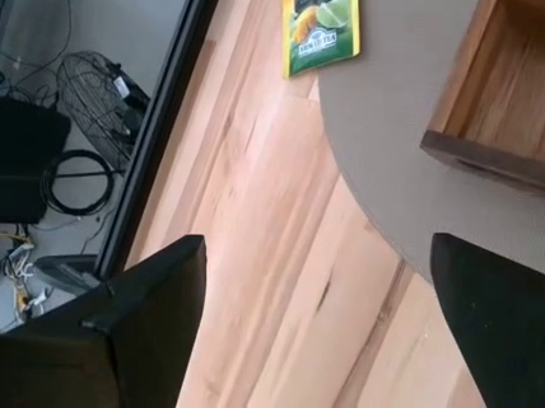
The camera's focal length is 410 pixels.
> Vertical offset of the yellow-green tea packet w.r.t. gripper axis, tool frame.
0.068 m up
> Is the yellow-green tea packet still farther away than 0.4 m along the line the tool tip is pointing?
nope
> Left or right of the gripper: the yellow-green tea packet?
right
